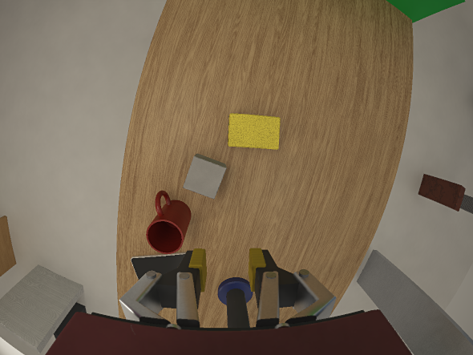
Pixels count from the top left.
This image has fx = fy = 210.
Give me the depth of the cube seen at x=204, y=175.
(1) 38 centimetres
(2) 61 centimetres
1
Give me the depth of the sponge seen at x=253, y=131.
(1) 39 centimetres
(2) 23 centimetres
(3) 118 centimetres
(4) 68 centimetres
1
Give me the depth of the mug.
(1) 44 centimetres
(2) 88 centimetres
(3) 365 centimetres
(4) 180 centimetres
1
Give me the depth of the spot at x=271, y=183.
(1) 45 centimetres
(2) 93 centimetres
1
Give me the depth of the phone.
(1) 49 centimetres
(2) 28 centimetres
1
Give me the depth of the spot at x=252, y=222.
(1) 85 centimetres
(2) 15 centimetres
(3) 47 centimetres
(4) 26 centimetres
3
How far are you from the spot at x=212, y=163? Measure from the fingertips.
(1) 14 centimetres
(2) 27 centimetres
2
Alignment to the phone, two components please: lateral and vertical.
(1) 17 centimetres left, 22 centimetres up
(2) 17 centimetres right, 22 centimetres up
(3) 17 centimetres right, 22 centimetres down
(4) 17 centimetres left, 22 centimetres down
4
